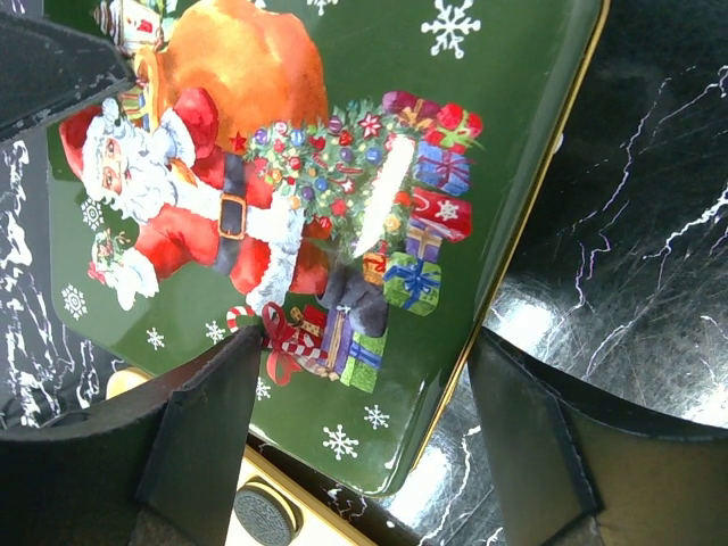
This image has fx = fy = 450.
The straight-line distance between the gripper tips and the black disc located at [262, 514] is 0.185 metres.
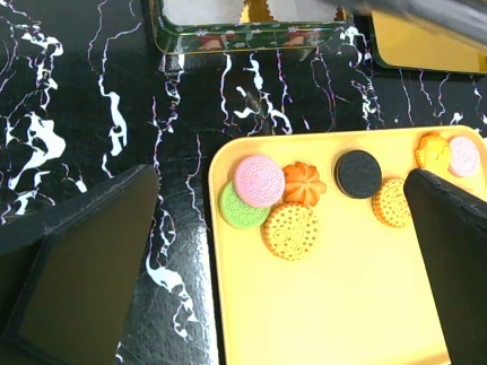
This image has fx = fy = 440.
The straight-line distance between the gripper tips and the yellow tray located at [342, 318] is 0.283 metres.
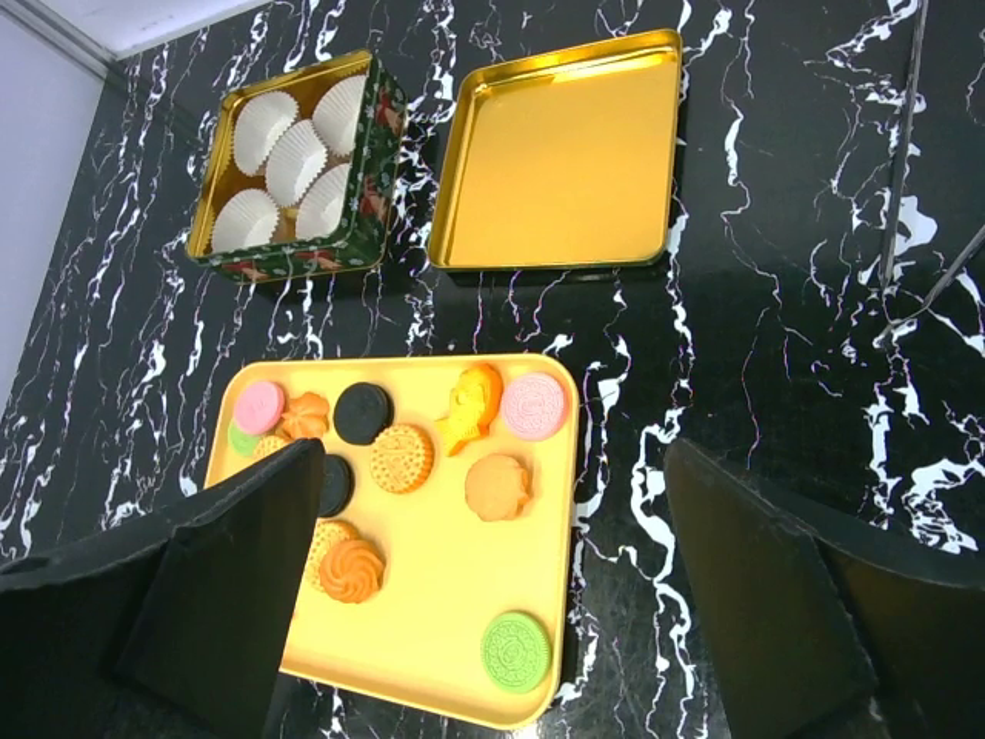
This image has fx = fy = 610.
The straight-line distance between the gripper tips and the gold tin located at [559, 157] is 0.344 metres.
